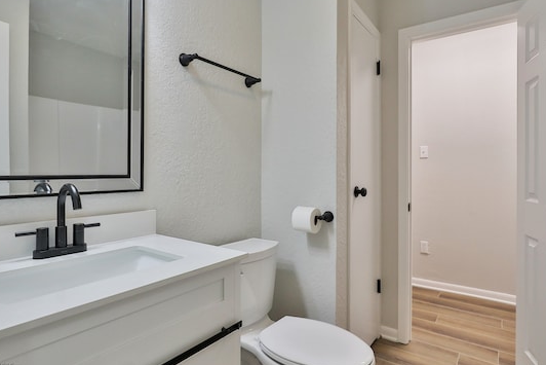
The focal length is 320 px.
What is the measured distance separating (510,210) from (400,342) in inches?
61.1

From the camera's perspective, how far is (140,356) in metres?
0.72

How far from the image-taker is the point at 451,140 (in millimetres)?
3021

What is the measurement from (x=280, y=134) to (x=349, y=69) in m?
0.51

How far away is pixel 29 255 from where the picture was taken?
92cm

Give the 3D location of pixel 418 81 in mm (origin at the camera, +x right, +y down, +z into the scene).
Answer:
(1410, -980, 3159)

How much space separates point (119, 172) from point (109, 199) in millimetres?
109

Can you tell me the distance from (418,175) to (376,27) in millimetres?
1576

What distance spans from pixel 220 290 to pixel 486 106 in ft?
9.68

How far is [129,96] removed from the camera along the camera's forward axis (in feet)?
3.98

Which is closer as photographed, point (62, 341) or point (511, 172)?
point (62, 341)

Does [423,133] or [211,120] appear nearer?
[211,120]

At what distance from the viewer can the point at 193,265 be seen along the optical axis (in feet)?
2.79

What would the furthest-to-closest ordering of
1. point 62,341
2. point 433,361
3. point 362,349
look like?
point 433,361, point 362,349, point 62,341

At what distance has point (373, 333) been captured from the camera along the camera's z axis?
2.15m

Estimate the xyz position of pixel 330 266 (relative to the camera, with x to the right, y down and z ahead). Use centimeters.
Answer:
(30, 43, 168)

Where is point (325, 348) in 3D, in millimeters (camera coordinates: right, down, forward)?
(207, 650, 1285)

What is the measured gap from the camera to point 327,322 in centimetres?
170

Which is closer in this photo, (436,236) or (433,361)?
(433,361)

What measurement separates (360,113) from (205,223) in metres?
1.12

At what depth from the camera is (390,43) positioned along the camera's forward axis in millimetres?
2230

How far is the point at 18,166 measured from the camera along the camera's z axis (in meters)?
0.93

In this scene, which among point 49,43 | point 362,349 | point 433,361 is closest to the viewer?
point 49,43
